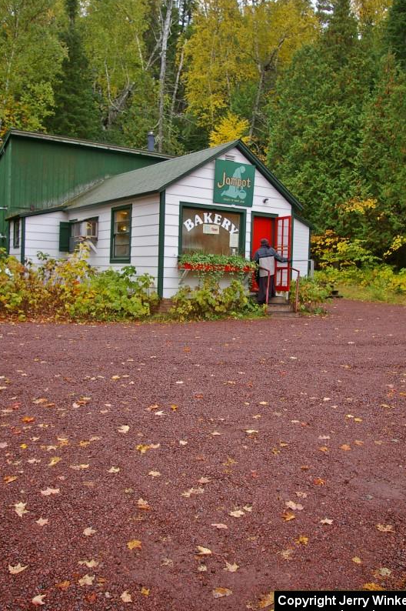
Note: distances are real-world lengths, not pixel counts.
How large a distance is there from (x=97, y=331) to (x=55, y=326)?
0.96 metres

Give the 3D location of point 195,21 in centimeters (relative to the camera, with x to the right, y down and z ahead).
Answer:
(-45, -1749, 3046)

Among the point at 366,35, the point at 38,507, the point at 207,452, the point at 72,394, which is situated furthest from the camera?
the point at 366,35

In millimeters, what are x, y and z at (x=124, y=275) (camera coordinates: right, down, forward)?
(-1758, -668, 11219)

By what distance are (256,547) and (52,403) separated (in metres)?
2.71

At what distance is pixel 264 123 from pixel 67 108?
39.8 feet

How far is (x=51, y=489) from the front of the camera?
10.0 feet

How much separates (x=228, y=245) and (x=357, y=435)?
8.80 meters

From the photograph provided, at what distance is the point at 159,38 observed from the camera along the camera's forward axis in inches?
1260

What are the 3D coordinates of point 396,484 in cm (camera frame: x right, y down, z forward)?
(124, 114, 322)

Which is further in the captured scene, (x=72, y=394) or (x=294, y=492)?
(x=72, y=394)

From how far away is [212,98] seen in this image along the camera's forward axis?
30.2m

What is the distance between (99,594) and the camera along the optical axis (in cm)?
215

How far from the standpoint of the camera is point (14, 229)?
1686 cm

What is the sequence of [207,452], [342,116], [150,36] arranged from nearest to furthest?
[207,452] → [342,116] → [150,36]

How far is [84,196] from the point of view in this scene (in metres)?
16.4

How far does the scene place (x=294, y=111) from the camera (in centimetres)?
2413

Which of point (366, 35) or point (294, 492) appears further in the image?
point (366, 35)

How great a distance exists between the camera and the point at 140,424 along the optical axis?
13.7ft

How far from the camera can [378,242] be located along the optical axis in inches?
800

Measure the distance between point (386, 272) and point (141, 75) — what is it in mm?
20118

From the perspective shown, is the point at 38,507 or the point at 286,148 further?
the point at 286,148

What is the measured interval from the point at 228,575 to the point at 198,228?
10.2m
